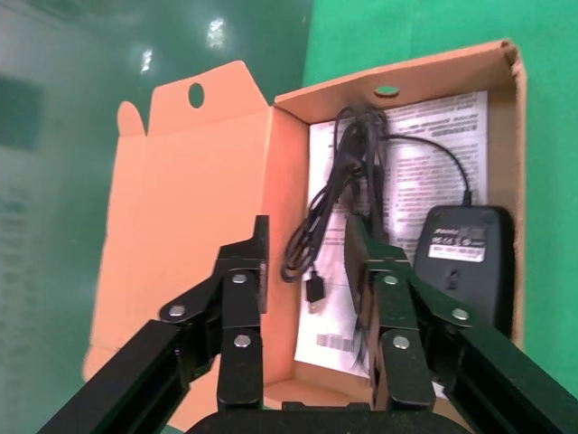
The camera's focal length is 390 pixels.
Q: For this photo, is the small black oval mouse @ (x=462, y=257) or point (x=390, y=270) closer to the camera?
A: point (x=390, y=270)
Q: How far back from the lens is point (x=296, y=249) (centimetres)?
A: 31.8 cm
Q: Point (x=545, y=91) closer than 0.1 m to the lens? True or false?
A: false
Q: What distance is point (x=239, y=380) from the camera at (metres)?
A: 0.084 m
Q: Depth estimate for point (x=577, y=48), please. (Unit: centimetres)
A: 23.2 cm
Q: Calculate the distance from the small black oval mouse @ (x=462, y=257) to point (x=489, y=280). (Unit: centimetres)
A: 1.8 cm
